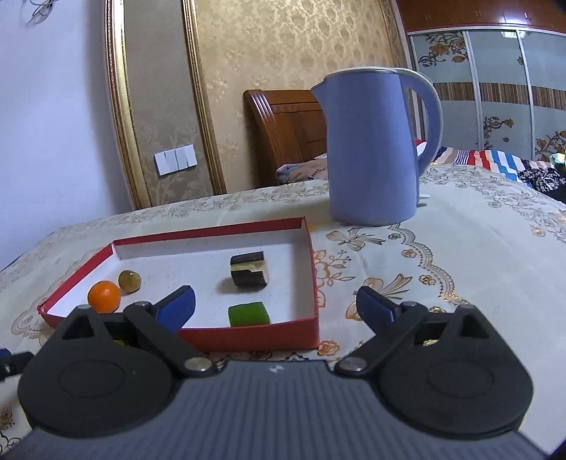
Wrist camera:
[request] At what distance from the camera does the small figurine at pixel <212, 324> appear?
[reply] not in view
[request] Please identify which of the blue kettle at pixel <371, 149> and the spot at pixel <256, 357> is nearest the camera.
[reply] the spot at pixel <256, 357>
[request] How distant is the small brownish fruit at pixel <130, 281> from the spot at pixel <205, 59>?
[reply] approximately 112.7 cm
